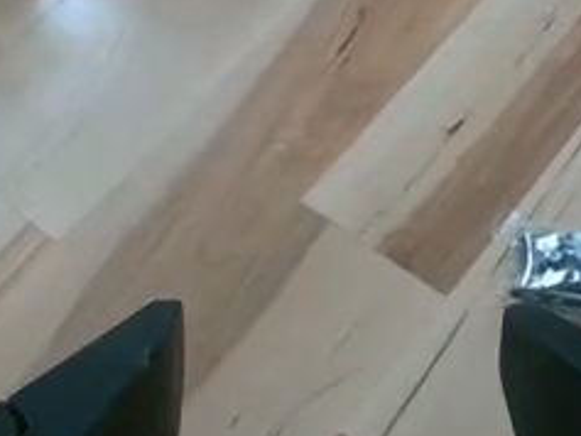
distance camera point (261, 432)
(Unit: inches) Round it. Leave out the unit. 7
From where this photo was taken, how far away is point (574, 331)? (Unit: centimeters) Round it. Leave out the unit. 9
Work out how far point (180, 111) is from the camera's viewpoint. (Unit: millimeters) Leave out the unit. 221
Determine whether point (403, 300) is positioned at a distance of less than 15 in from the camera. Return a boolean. True
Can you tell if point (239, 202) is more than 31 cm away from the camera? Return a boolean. False
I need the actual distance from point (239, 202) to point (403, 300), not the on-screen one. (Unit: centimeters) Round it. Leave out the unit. 5
